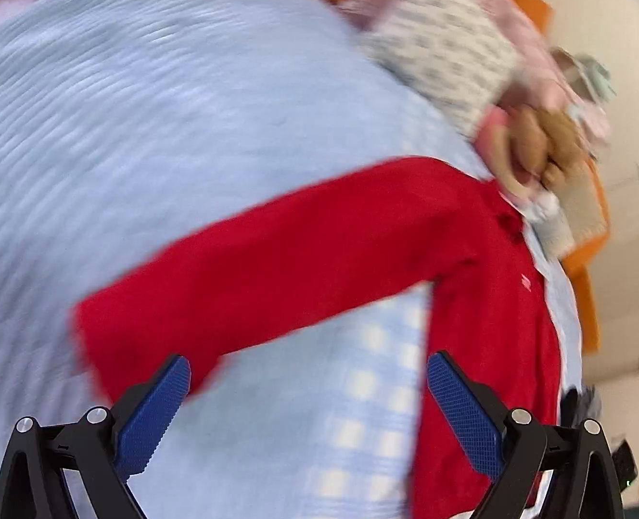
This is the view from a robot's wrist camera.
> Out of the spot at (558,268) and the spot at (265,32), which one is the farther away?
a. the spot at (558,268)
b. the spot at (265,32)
a. the spot at (558,268)
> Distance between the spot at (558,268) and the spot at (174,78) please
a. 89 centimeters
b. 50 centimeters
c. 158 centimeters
c. 158 centimeters
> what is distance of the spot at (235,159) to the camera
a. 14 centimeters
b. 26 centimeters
b. 26 centimeters
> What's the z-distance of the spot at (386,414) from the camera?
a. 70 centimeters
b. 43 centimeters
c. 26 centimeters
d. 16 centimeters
c. 26 centimeters
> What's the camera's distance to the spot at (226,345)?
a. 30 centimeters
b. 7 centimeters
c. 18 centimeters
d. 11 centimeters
c. 18 centimeters
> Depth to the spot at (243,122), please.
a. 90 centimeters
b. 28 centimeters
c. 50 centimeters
b. 28 centimeters
